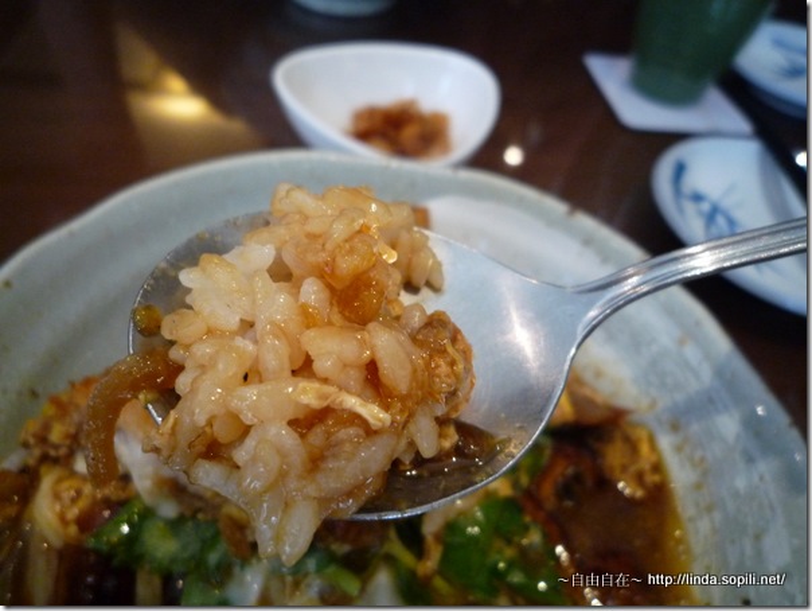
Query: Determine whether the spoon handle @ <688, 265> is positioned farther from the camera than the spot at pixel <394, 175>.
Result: no
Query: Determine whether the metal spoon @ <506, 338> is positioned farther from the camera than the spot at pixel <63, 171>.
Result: no
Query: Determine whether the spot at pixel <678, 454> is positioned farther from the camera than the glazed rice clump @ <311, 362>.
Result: yes
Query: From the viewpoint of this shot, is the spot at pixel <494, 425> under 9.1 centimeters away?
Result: no
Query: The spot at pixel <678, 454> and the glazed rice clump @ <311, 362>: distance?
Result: 7.2 centimeters
